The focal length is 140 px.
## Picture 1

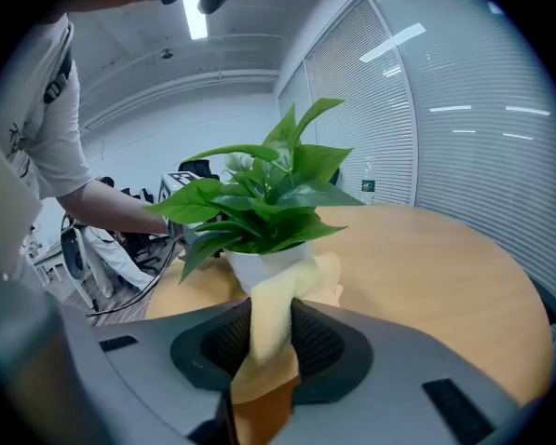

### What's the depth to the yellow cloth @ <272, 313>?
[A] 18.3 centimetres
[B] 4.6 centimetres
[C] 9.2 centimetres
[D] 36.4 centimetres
[C] 9.2 centimetres

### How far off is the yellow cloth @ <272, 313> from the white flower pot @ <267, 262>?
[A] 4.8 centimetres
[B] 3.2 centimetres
[A] 4.8 centimetres

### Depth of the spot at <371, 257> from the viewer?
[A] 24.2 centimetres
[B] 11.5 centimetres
[A] 24.2 centimetres

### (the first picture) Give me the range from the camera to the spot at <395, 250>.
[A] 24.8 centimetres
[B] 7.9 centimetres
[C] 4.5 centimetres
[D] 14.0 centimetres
[A] 24.8 centimetres

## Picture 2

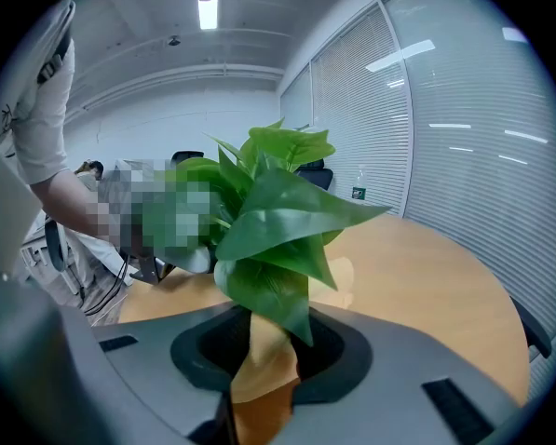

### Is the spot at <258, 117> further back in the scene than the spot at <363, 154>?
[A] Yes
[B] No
[A] Yes

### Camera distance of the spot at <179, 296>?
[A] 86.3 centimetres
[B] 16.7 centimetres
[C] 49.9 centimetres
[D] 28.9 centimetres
[B] 16.7 centimetres

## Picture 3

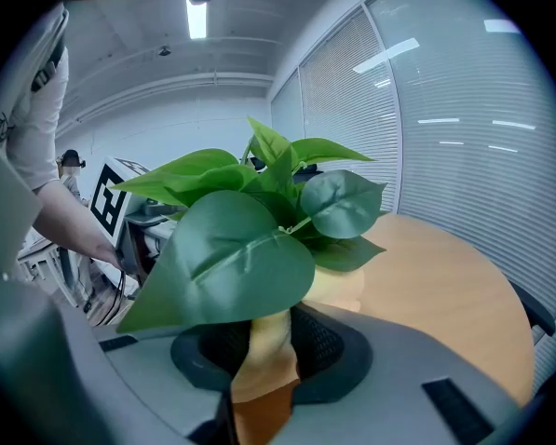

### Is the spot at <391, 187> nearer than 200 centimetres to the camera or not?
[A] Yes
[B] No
[A] Yes

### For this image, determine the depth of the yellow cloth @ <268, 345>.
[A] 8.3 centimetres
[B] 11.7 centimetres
[A] 8.3 centimetres

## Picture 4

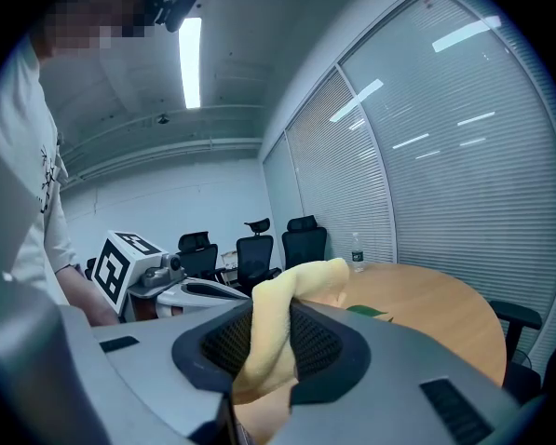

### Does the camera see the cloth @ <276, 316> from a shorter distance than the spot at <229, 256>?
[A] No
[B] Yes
[B] Yes

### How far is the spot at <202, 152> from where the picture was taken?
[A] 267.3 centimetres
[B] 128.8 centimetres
[A] 267.3 centimetres

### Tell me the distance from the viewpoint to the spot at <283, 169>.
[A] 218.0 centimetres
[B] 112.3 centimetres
[A] 218.0 centimetres

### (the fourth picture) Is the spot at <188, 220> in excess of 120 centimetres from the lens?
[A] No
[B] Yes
[B] Yes

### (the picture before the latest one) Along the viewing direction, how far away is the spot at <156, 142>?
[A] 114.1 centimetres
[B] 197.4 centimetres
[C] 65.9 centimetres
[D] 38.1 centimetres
[B] 197.4 centimetres

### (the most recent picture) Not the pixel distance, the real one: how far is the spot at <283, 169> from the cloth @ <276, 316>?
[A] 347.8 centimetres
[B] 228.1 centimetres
[B] 228.1 centimetres

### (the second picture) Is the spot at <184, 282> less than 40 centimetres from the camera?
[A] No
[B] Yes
[B] Yes

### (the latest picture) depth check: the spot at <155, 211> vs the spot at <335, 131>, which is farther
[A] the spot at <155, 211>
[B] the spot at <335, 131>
[A] the spot at <155, 211>

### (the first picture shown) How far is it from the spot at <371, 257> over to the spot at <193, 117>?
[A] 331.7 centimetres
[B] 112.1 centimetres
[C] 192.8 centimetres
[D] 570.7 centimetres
[A] 331.7 centimetres

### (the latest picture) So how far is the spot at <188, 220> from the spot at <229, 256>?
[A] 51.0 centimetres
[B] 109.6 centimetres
[B] 109.6 centimetres

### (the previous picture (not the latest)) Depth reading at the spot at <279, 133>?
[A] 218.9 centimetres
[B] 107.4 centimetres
[A] 218.9 centimetres

